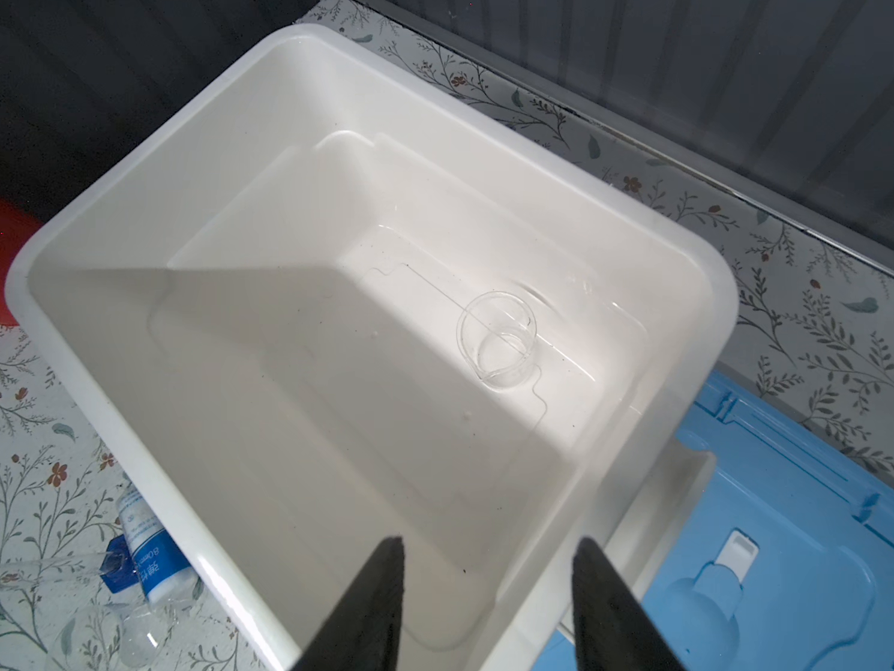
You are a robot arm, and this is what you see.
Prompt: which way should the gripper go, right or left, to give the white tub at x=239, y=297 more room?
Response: Right.

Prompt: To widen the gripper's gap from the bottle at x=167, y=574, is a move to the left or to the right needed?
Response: Right.

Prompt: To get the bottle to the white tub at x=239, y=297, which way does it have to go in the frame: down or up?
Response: Up.

